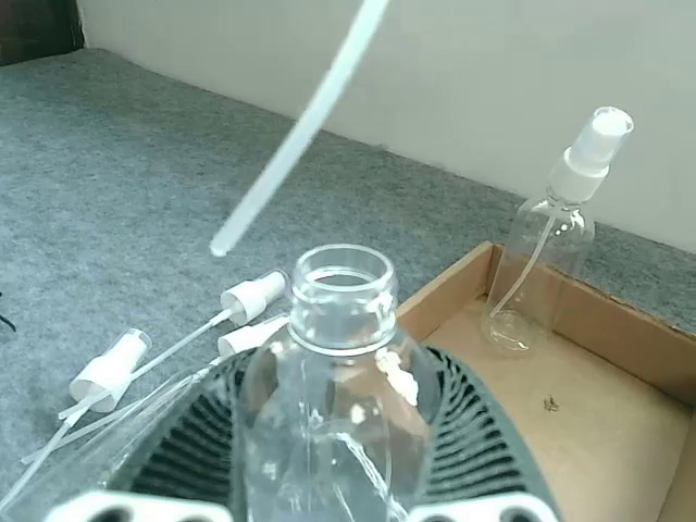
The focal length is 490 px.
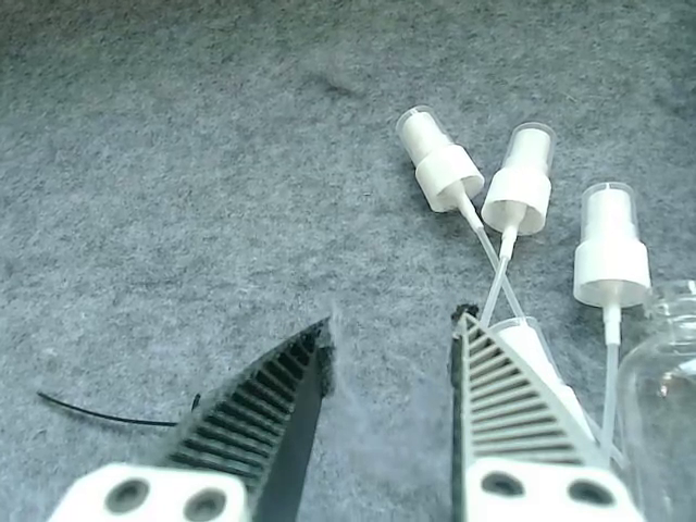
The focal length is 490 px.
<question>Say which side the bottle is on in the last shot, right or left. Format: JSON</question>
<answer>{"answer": "right"}</answer>
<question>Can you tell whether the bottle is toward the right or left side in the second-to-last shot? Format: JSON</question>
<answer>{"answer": "right"}</answer>
